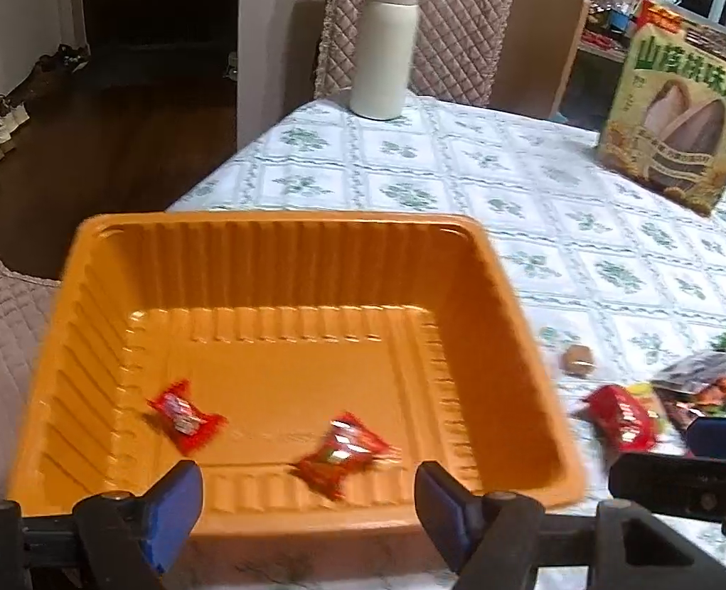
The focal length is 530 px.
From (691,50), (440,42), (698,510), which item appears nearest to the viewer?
(698,510)

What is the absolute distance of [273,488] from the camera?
27.4cm

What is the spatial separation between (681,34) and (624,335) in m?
0.38

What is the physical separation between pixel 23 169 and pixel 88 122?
41.3cm

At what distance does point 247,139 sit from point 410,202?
3.941 feet

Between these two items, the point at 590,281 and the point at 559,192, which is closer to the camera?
the point at 590,281

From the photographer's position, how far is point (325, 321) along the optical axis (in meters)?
0.37

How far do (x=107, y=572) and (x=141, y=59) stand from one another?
10.102ft

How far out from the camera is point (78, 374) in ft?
0.83

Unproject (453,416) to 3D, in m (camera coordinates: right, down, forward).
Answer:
(0.058, 0.076, 0.327)

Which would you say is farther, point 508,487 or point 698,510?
point 508,487

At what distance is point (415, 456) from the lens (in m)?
0.30

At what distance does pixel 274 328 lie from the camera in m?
0.36

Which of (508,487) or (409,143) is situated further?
(409,143)

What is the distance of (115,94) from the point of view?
223.7 centimetres

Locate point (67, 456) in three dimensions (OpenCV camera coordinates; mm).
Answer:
(-143, 77, 221)

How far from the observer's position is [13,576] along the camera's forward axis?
0.189ft

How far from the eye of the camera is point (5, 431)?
0.58m

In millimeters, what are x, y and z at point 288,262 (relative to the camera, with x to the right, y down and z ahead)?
(-50, -22, 353)

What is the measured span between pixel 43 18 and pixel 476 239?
286.9 centimetres

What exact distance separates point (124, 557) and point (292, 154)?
495 mm

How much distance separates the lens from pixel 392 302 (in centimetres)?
38.6

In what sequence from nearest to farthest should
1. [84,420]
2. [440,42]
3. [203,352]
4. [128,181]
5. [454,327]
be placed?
[84,420] < [203,352] < [454,327] < [440,42] < [128,181]
